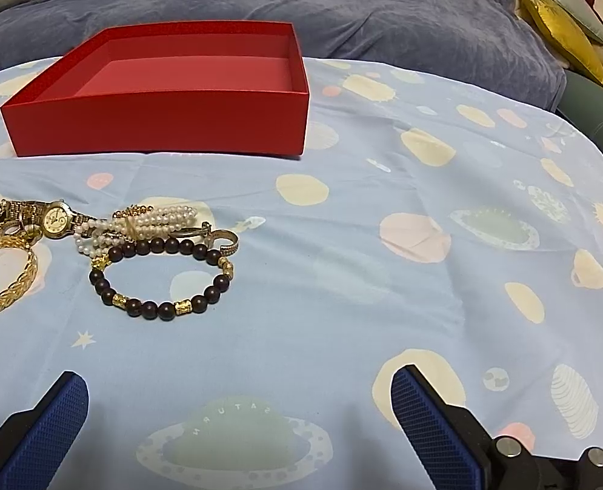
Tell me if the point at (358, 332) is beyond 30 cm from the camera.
no
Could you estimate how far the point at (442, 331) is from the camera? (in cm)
17.9
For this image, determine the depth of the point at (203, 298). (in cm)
16.7
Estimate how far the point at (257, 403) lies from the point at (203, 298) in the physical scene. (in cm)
5.6
